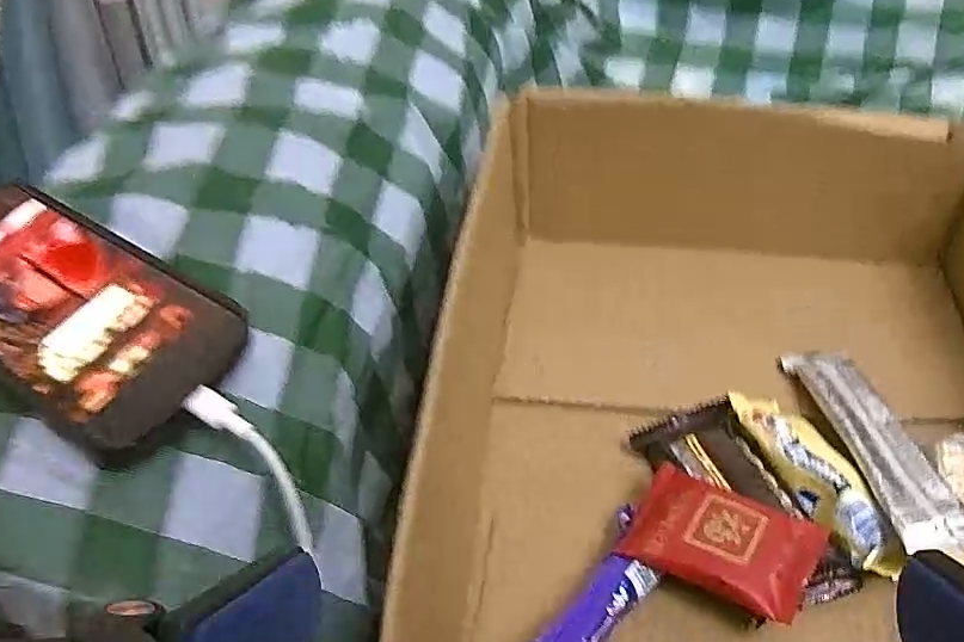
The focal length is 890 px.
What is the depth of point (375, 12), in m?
0.469
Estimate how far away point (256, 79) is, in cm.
40.6
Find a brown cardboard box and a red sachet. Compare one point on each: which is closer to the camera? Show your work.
Brown cardboard box: at (649, 247), depth ≈ 53.2 cm
Red sachet: at (695, 532), depth ≈ 35.6 cm
Comparison: 35.6 < 53.2
Closer: red sachet
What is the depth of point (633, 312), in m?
0.491
